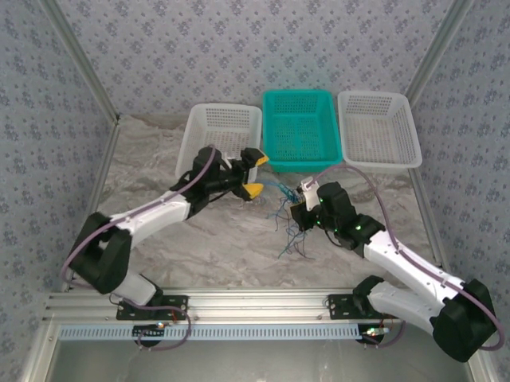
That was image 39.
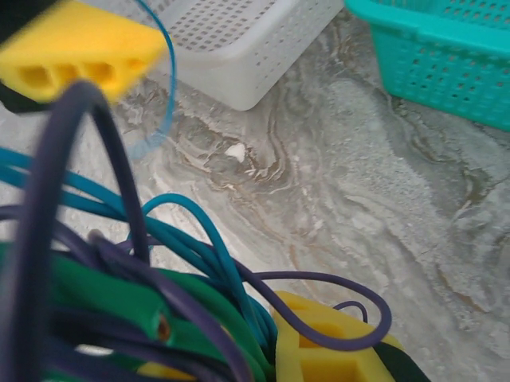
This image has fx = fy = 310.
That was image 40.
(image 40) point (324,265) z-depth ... 23.4cm
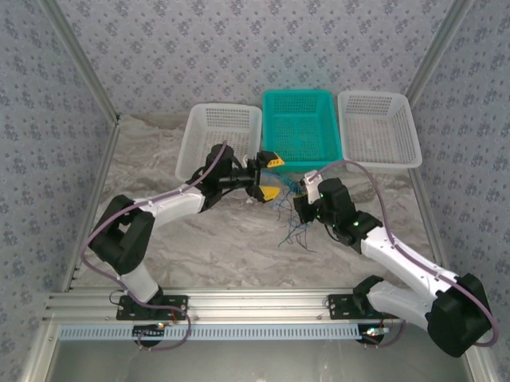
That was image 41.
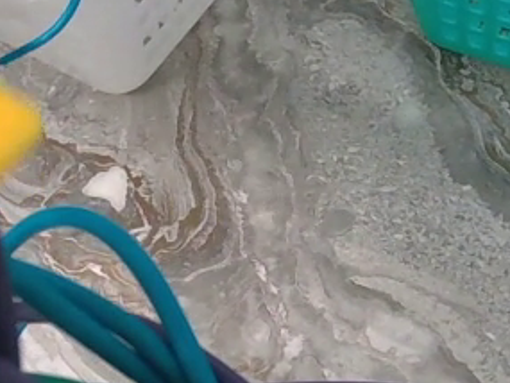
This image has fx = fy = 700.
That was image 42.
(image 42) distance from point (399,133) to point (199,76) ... 9.3cm
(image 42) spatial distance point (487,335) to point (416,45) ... 13.0cm
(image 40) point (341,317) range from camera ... 7.4cm
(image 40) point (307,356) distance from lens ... 5.9cm
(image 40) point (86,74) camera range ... 12.3cm
